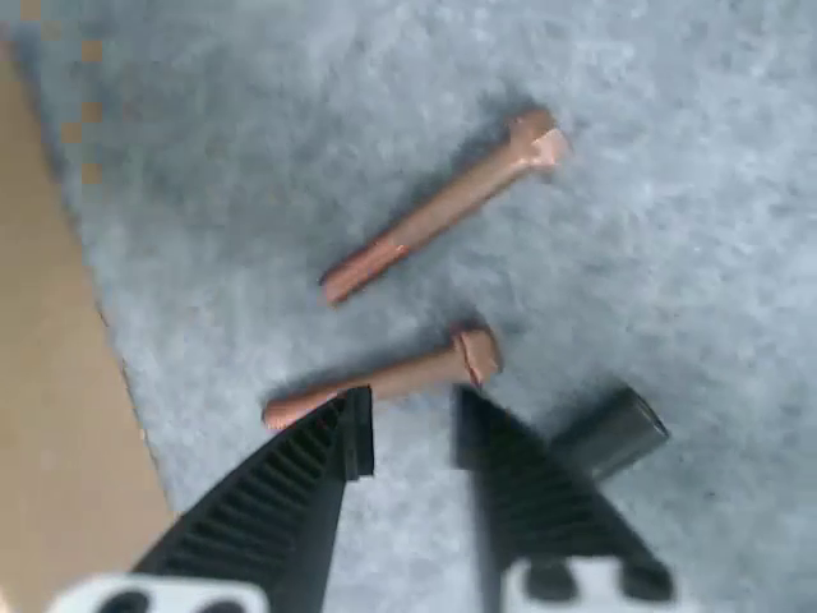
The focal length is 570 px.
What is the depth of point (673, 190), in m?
0.153
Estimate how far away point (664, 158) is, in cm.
15.0
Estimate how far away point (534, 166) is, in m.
0.141
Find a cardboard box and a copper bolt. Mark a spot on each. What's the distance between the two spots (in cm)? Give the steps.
Cardboard box: at (83, 507), depth: about 15.8 cm
Copper bolt: at (538, 146), depth: about 13.7 cm
Gap in the image plane: about 15.1 cm
Depth gap = 15.8 - 13.7 = 2.1 cm
Straight-line distance = sqrt(gap in the image plane^2 + depth gap^2) = sqrt(15.1^2 + 2.1^2) = 15.2 cm
